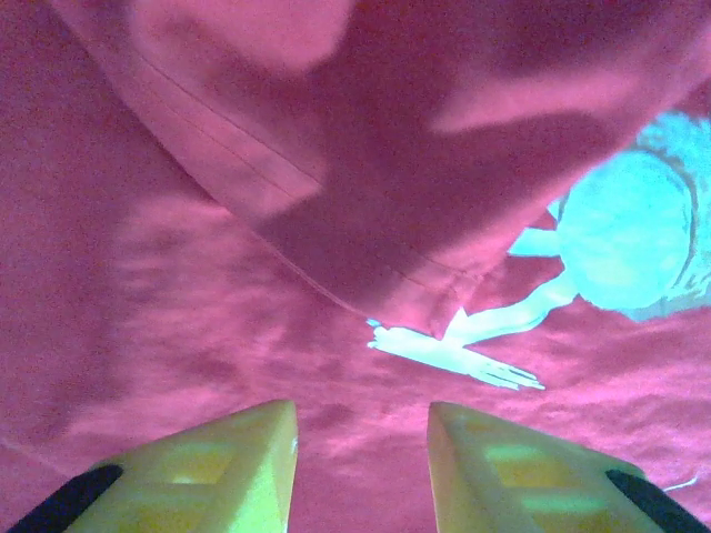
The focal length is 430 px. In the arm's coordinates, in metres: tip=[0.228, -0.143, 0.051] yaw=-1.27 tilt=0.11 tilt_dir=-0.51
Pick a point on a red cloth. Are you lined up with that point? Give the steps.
Red cloth: at (386, 139)
Spot straight below the gripper: (351, 327)
Offset right in the picture ≈ 0.009 m
Offset up in the picture ≈ 0.055 m
Picture right, in the arm's axes = (cos(yaw), sin(yaw)) = (cos(-1.27), sin(-1.27)) = (0.296, -0.955)
Picture up, in the arm's axes = (-sin(yaw), cos(yaw)) = (0.955, 0.296)
Move = offset right × picture right + offset up × picture up = 0.009 × (0.296, -0.955) + 0.055 × (0.955, 0.296) = (0.055, 0.008) m
Target = tip + move = (0.228, -0.143) + (0.055, 0.008) = (0.283, -0.135) m
Length of the move = √(0.055² + 0.008²) = 0.056 m
Lined up (within 0.02 m)? 0.056 ≥ 0.02, so no
